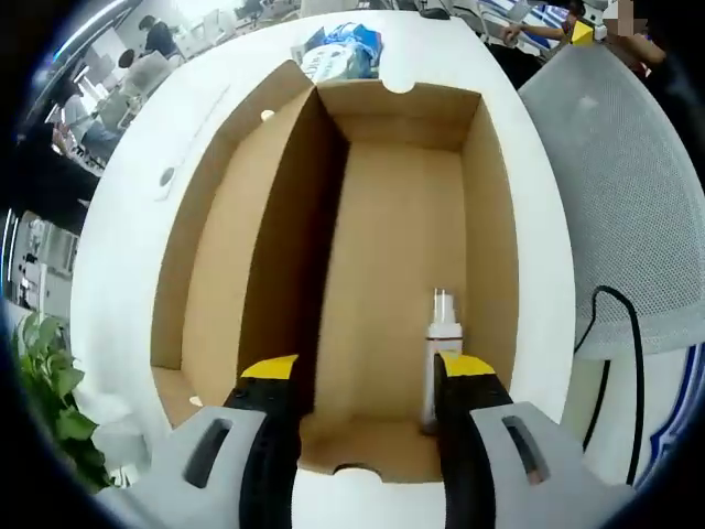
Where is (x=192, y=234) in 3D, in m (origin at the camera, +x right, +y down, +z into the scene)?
(-0.191, -0.024, 0.211)

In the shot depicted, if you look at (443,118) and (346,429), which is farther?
(443,118)

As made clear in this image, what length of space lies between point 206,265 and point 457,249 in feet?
0.774

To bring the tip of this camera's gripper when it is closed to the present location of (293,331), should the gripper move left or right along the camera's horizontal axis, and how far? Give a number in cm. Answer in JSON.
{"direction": "left", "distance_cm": 5.1}

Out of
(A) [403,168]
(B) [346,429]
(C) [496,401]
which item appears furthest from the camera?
(A) [403,168]

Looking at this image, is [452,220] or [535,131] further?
[535,131]

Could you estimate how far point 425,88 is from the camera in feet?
0.519

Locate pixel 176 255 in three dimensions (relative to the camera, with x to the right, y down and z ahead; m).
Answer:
(-0.201, 0.000, 0.194)

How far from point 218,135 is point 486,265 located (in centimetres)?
32.7

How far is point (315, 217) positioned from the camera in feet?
0.670

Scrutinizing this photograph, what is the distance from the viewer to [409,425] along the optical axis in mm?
154

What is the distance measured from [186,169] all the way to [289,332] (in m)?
0.321

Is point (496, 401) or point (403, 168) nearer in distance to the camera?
point (496, 401)

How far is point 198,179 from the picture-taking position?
21.6 cm

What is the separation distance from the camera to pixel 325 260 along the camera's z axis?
0.211 m

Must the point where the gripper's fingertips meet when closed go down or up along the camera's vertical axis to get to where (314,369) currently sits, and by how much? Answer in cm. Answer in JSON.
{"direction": "down", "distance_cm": 5.0}

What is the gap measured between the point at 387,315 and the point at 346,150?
181mm

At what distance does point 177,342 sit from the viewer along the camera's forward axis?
182 mm

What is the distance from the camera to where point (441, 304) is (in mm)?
175

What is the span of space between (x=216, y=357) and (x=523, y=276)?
276 millimetres

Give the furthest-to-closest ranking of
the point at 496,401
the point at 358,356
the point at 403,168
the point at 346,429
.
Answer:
the point at 403,168 → the point at 358,356 → the point at 346,429 → the point at 496,401

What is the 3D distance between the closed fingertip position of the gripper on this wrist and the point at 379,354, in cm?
7.3

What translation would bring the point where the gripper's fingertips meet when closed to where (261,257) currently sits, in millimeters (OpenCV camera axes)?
(-58, -49, 8)

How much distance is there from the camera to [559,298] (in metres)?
0.183

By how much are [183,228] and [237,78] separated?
39.5 centimetres

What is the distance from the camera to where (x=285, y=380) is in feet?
0.260

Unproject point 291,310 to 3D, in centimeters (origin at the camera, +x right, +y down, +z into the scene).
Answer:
(-5.4, 4.1, 16.8)
